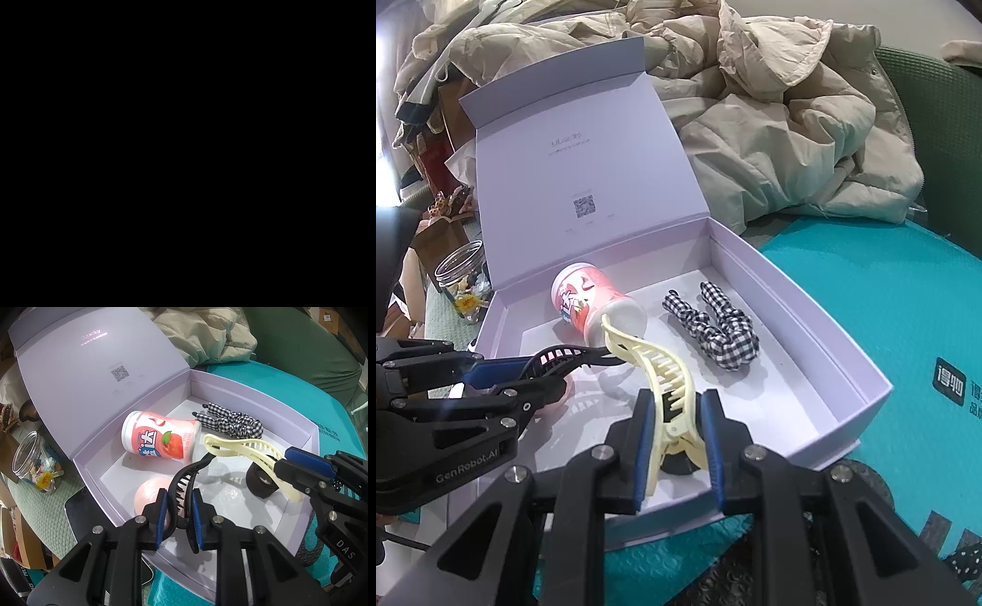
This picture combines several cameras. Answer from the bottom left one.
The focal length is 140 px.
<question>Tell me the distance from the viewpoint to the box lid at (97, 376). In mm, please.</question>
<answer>Approximately 131 mm.</answer>
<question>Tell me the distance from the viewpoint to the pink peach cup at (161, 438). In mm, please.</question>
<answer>Approximately 140 mm.</answer>
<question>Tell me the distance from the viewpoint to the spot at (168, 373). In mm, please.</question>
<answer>Approximately 185 mm.</answer>
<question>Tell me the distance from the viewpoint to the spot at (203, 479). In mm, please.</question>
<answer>Approximately 160 mm.</answer>
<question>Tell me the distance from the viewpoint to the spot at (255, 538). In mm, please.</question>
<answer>Approximately 59 mm.</answer>
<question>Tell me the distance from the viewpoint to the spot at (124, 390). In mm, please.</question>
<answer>Approximately 153 mm.</answer>
